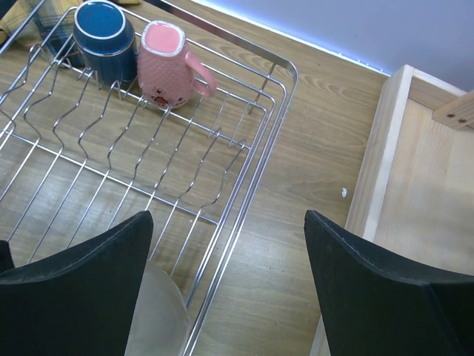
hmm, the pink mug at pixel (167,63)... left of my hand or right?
Left

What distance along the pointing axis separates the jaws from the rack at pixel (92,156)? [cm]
Approximately 18.7 cm

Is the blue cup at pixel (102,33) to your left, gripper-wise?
Yes

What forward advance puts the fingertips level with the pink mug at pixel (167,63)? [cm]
Approximately 21.1 cm

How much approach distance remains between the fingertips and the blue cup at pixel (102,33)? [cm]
Approximately 23.2 cm

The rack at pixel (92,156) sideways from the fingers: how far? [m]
Left by 0.183 m

